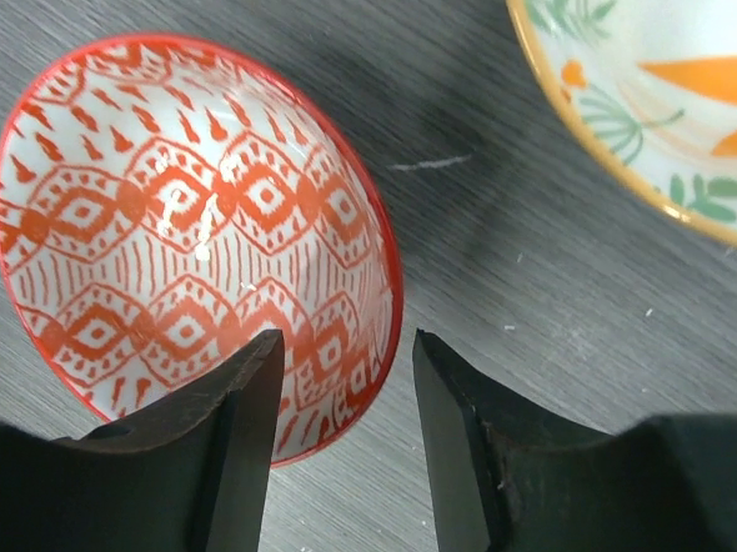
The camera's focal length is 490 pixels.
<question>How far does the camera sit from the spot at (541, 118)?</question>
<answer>approx. 0.144 m</answer>
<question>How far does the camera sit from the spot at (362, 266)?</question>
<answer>approx. 0.149 m</answer>
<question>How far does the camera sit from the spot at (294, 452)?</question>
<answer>approx. 0.138 m</answer>
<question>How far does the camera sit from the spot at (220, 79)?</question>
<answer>approx. 0.121 m</answer>
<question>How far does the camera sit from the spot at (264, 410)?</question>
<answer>approx. 0.119 m</answer>
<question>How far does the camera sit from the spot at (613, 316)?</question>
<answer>approx. 0.158 m</answer>
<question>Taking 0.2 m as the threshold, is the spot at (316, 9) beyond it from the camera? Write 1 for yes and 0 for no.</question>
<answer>0</answer>
